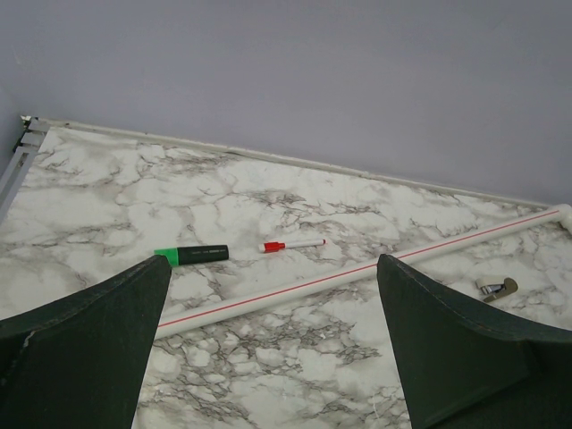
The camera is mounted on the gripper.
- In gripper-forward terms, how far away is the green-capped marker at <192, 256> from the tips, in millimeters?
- 200 mm forward.
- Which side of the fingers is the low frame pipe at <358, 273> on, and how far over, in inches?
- Probably 4.6 in to the right.
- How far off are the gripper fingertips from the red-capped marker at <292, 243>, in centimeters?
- The fingertips are 41.5 cm from the red-capped marker at <292, 243>.
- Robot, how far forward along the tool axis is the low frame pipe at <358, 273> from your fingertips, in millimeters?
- Approx. 204 mm.
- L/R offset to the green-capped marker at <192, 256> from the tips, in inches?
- Around 5.2 in to the left.
